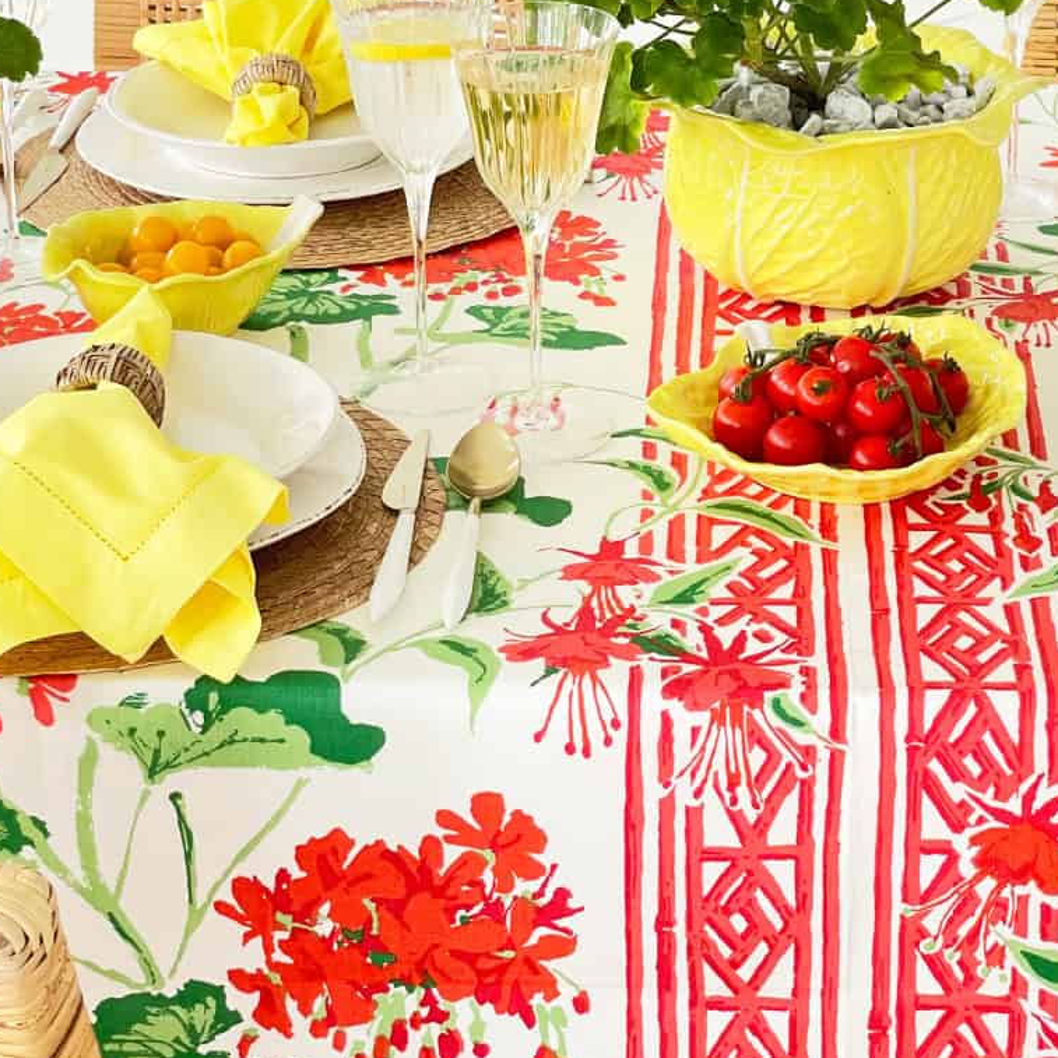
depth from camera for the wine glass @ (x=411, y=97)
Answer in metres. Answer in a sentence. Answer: It's 1.89 m away.
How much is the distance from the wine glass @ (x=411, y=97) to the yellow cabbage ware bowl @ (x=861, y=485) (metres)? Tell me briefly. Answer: About 0.33 m apart.
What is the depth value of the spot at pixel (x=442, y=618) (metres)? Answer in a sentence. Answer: It's 1.74 m away.
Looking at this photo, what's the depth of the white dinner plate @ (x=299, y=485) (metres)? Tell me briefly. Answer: 1.84 m, roughly.
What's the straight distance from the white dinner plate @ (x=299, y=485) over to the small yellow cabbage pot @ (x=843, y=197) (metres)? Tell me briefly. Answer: 0.37 m or so.
